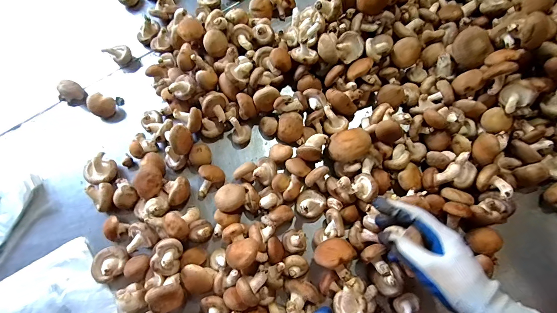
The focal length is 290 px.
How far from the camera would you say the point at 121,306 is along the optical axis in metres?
0.395

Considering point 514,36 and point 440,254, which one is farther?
point 514,36

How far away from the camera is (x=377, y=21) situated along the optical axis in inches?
20.44

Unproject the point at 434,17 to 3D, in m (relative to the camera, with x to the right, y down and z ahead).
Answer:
(0.282, -0.252, 0.533)

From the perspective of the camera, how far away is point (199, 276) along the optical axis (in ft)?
1.322

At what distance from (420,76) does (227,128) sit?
1.169ft

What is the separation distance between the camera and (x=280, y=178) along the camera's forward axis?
17.80 inches

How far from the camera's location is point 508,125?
450 millimetres

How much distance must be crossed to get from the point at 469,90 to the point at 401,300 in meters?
0.336

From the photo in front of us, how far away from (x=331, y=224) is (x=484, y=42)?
1.240 feet

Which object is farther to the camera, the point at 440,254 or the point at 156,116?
the point at 156,116

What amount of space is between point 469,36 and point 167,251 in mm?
560

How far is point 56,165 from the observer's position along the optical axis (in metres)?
0.499

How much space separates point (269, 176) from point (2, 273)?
0.433 meters

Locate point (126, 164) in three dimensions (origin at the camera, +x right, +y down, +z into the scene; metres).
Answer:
(-0.255, 0.013, 0.493)

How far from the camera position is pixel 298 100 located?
48.8 cm

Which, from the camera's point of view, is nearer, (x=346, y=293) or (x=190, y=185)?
(x=346, y=293)

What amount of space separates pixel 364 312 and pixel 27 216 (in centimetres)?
52.7

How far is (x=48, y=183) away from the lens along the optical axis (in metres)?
0.490

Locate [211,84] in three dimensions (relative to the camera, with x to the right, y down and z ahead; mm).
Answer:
(-117, -125, 512)

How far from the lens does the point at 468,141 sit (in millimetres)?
456

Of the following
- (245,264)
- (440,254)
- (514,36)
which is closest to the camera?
(440,254)

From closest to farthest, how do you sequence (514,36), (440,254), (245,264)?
(440,254), (245,264), (514,36)
